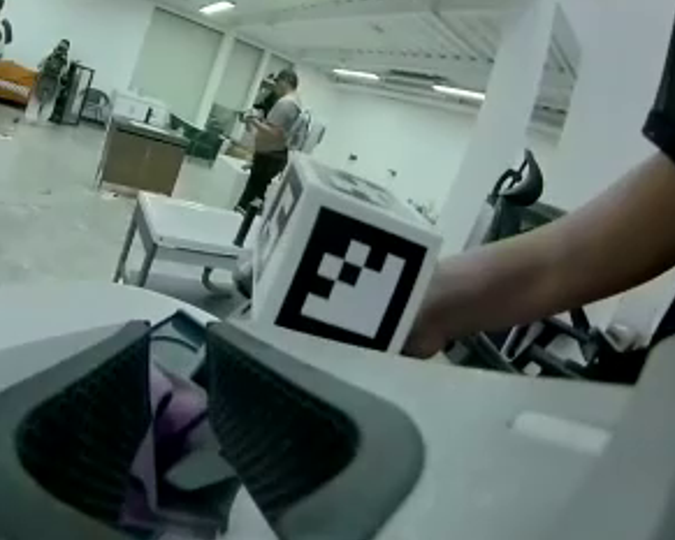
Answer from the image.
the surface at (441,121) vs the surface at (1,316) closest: surface at (1,316)
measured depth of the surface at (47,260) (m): 1.61
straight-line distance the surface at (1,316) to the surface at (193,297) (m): 1.22
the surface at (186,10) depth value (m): 3.48
